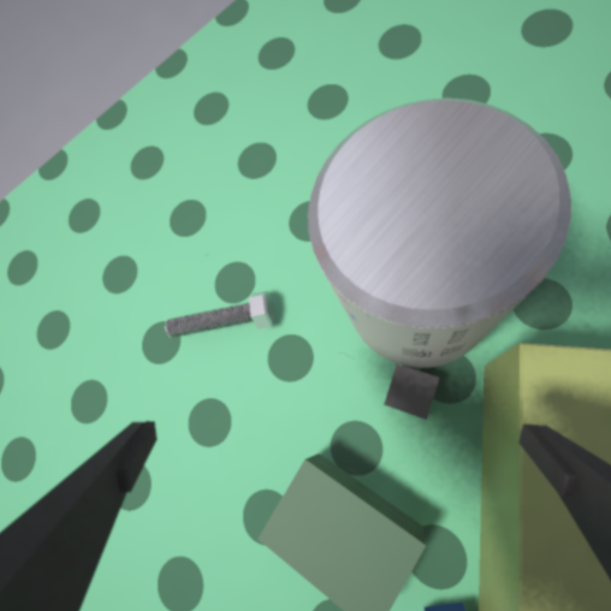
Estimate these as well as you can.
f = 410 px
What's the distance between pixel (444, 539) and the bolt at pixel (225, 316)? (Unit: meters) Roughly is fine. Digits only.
0.16
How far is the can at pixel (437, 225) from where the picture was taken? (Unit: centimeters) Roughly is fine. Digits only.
12
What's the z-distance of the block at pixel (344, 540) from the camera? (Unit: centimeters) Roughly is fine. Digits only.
17
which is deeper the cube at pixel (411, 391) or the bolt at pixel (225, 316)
bolt
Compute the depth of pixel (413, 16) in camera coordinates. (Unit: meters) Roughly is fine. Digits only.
0.27
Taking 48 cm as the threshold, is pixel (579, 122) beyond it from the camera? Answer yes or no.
no
